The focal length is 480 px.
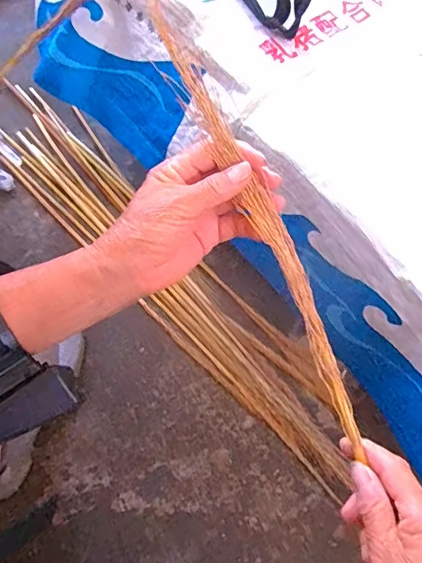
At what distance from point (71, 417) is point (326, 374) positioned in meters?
0.468

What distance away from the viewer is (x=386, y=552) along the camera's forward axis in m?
0.293

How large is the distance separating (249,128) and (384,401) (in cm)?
36.4

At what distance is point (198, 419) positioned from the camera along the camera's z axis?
71.0cm

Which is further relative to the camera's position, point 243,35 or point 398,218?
point 243,35

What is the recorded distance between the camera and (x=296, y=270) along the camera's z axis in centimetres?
33.8

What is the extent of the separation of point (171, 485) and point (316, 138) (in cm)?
49.3

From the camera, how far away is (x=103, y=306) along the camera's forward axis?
0.328m

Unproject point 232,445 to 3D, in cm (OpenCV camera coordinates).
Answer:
(3.1, 22.9, 70.1)

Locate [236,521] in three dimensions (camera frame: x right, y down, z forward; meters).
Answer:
(0.035, 0.317, 0.673)

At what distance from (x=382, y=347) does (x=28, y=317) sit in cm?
40.3

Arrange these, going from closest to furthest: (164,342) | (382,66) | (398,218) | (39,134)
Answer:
(398,218)
(382,66)
(164,342)
(39,134)

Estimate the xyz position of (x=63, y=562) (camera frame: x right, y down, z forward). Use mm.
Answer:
(-179, 341, 633)

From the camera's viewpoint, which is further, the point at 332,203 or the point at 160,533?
the point at 160,533

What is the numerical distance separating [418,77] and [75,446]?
2.167ft

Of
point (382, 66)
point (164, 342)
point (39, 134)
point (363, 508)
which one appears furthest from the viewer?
point (39, 134)

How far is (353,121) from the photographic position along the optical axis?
54.0cm

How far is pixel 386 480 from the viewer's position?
1.049 ft

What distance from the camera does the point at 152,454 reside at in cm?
69.4

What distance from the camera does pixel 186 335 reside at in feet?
2.416

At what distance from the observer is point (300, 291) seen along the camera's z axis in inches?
13.30

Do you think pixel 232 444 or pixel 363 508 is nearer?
pixel 363 508
